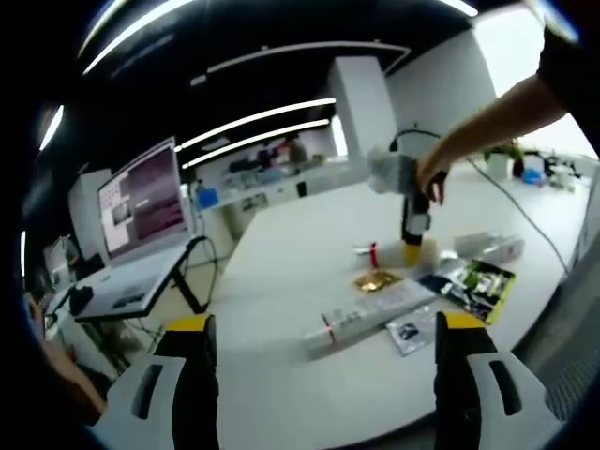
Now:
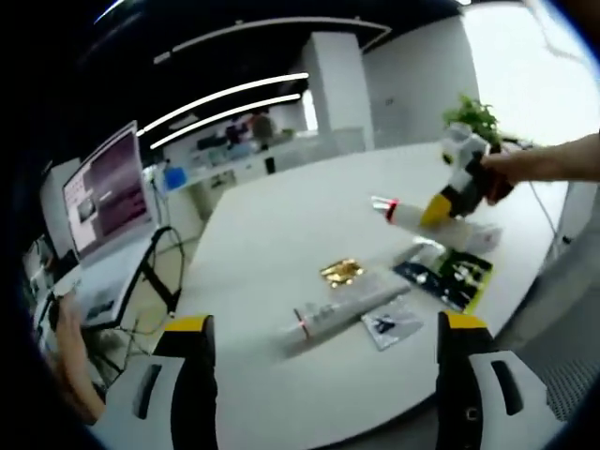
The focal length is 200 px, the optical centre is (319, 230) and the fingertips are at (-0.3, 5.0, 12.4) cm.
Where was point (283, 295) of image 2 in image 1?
[312, 304]
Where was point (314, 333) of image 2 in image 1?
[340, 338]
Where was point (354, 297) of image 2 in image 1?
[381, 306]
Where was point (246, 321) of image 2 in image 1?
[273, 326]
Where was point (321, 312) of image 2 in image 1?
[347, 318]
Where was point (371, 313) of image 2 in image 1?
[396, 321]
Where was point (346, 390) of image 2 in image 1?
[366, 393]
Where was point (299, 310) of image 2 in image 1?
[327, 316]
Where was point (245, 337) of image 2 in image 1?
[271, 341]
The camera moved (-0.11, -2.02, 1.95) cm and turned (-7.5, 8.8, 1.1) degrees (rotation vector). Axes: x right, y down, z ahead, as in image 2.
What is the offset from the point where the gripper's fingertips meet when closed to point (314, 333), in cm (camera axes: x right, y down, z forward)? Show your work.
In image 1: (340, 338)
Lens distortion: large, but it mostly cancels out here
Without the rotation = (340, 338) rotated by (7.5, -8.8, -1.1) degrees = (311, 306)
Disparity in y = 306 − 333 = -27 px
Pixels from centre = 306 − 230 = 76 px
Depth = (focal length × move down − pixels from centre × move ahead) ÷ disparity = (200 × (-2.02) − 76 × 1.95) ÷ (-27) = (-404 − 148.2) ÷ (-27) = -552.2 ÷ (-27) = 20.5 cm
Right of the camera ≈ -0.5 cm
Down from the camera ≈ 11.7 cm
Offset = (right, down, depth) − fingertips = (-0.5, 11.7, 20.5) − (-0.3, 5.0, 12.4) = (-0.2, 6.7, 8.1) cm
Would closing now pinch that exact spot? no
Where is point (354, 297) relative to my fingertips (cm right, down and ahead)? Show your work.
In image 1: (381, 306)
Lens distortion: too large to triangulate
Estimated depth ≈ 23.7 cm
Right of the camera ≈ 4.5 cm
Down from the camera ≈ 8.4 cm
Offset = (right, down, depth) − fingertips = (4.5, 8.4, 23.7) − (-0.3, 5.0, 12.4) = (4.8, 3.4, 11.3) cm
Would closing now pinch that exact spot? no
